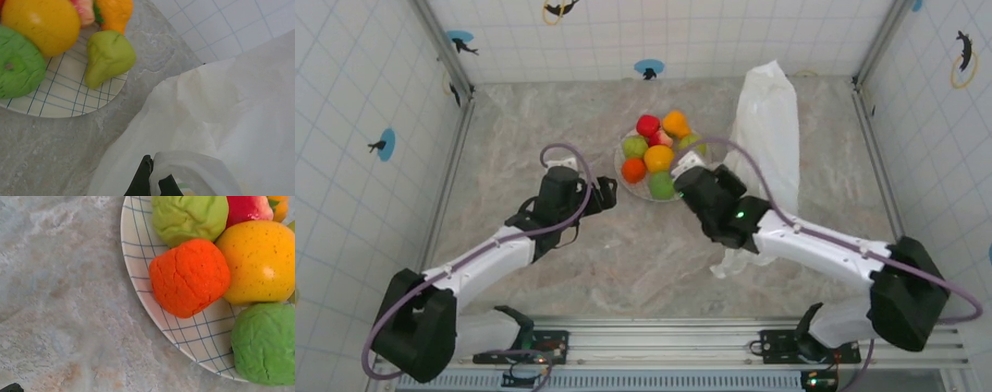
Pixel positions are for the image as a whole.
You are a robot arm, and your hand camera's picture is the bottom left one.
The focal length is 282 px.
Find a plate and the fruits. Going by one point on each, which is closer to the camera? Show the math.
Plate: pixel (135, 225), depth ≈ 25.2 cm
Fruits: pixel (242, 249), depth ≈ 22.2 cm
Depths: 22.2 < 25.2
Closer: fruits
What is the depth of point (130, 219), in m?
0.250
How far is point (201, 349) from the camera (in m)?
0.240
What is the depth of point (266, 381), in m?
0.214
